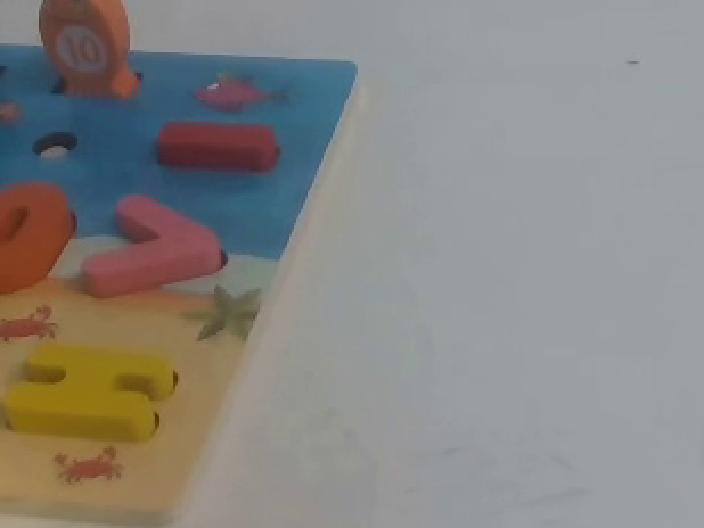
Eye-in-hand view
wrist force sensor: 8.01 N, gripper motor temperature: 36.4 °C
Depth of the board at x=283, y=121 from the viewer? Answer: Its depth is about 40.4 cm.
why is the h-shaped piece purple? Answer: the h-shaped piece isn't purple, it's yellow.
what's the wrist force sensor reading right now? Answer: the wrist force sensor reads 8.01 N.
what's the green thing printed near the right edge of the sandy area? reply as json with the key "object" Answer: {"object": "starfish"}
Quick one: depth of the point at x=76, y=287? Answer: Approximately 35.1 cm.
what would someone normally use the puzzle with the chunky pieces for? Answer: it's normally used to help young kids learn letters, numbers and shapes through play.
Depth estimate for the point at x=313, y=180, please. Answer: Maybe 38.0 cm.
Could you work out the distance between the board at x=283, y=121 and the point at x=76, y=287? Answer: Best guess: 8.7 cm.
